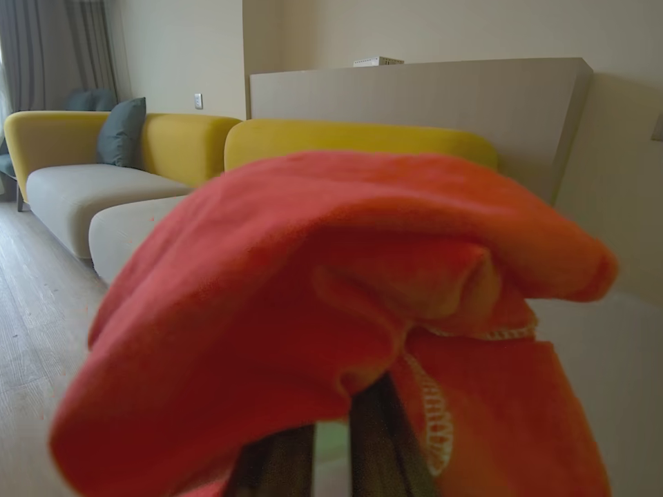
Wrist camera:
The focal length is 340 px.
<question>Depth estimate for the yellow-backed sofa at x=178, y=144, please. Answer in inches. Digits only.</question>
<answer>69.0</answer>
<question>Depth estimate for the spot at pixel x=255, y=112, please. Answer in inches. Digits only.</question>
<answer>70.7</answer>
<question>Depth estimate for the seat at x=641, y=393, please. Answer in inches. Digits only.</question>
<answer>16.4</answer>
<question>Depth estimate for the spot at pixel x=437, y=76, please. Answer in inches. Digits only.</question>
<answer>44.4</answer>
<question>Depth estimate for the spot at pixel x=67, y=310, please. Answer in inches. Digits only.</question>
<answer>47.2</answer>
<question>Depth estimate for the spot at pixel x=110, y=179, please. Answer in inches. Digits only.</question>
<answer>63.2</answer>
